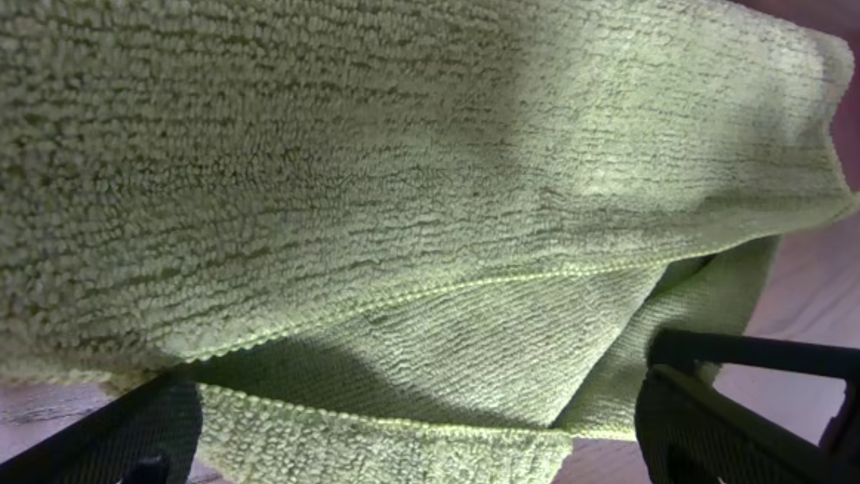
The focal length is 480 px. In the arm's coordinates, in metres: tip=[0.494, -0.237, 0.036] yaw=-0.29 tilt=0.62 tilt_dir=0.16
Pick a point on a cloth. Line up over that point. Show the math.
Cloth: pixel (407, 173)
Spot straight below the gripper: (340, 335)
Gap right in the image ≈ 0.016 m
Gap up in the image ≈ 0.040 m
Image right, in the arm's axes = (cos(yaw), sin(yaw)) = (cos(-0.29), sin(-0.29)) = (0.958, -0.286)
Image up, in the arm's axes = (-sin(yaw), cos(yaw)) = (0.286, 0.958)
Move = gap right * image right + gap up * image up = 0.016 * (0.958, -0.286) + 0.040 * (0.286, 0.958) = (0.027, 0.034) m
Target = tip + move = (0.494, -0.237) + (0.027, 0.034) = (0.521, -0.203) m
Distance to move = sqrt(0.027^2 + 0.034^2) = 0.043 m
Lined up before moving (within 0.02 m)? 0.043 >= 0.02, so no
